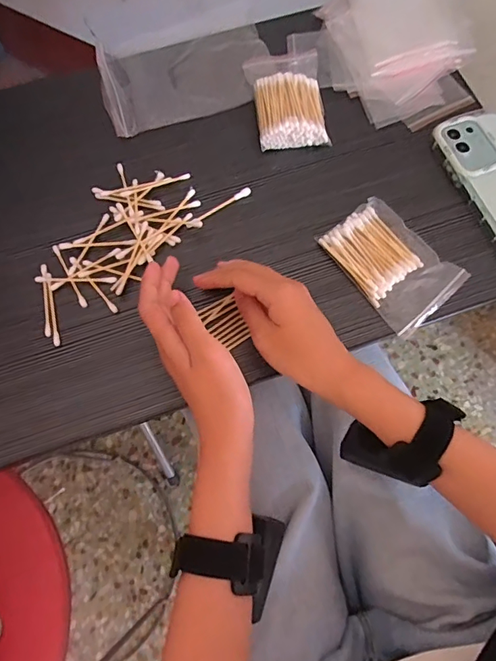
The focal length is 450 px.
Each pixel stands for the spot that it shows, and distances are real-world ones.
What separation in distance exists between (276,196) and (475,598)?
1.255 feet

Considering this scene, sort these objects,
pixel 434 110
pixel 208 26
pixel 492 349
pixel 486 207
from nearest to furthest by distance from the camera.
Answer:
pixel 486 207
pixel 434 110
pixel 208 26
pixel 492 349

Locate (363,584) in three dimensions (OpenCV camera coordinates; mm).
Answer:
(107, 235, 421)

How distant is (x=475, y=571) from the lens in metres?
0.37

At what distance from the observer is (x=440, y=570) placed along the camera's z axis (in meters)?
0.38

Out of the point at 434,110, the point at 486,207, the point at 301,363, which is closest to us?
the point at 301,363

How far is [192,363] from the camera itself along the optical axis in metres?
0.31

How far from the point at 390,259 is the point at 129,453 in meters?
0.63

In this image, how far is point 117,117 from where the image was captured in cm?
46.1

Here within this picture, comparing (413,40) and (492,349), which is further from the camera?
(492,349)

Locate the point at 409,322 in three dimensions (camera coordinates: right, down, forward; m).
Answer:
(0.138, -0.007, 0.386)

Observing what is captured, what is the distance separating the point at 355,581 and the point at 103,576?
1.745 ft

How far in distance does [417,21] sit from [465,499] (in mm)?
471

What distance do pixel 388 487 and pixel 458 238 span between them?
23.8 centimetres

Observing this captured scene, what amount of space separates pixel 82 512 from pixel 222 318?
2.028ft

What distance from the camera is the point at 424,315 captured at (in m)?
0.39

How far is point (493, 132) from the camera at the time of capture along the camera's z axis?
435 millimetres

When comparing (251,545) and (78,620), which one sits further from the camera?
(78,620)

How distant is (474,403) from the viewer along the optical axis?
868 millimetres

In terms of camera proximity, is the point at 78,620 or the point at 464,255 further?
the point at 78,620

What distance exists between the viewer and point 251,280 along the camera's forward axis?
0.35m

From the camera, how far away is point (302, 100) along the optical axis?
442 millimetres

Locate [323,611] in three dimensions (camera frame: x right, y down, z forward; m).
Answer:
(0.063, 0.234, 0.379)
